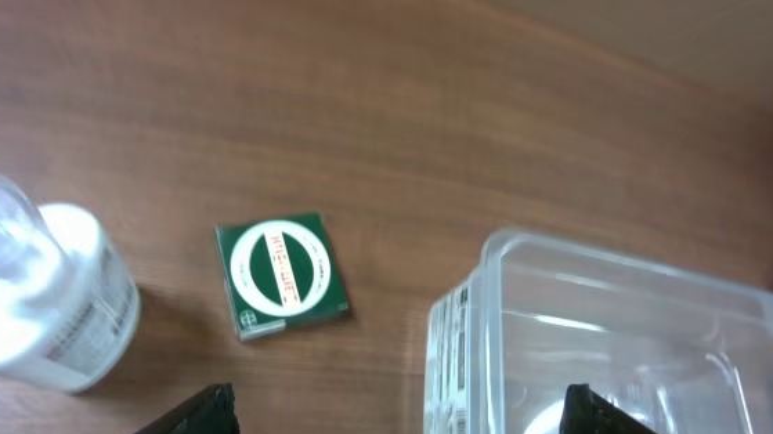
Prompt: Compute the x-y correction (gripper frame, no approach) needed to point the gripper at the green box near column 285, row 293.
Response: 2.6 inches left and 2.4 inches down

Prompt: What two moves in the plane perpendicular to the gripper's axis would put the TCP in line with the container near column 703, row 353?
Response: 10.3 inches right and 7.0 inches down

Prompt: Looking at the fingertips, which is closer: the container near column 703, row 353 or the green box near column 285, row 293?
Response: the green box

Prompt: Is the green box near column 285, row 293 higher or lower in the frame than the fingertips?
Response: higher

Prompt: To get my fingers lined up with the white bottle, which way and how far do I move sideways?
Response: 4.5 inches left

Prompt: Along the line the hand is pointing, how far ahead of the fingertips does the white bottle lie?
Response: 2.0 inches

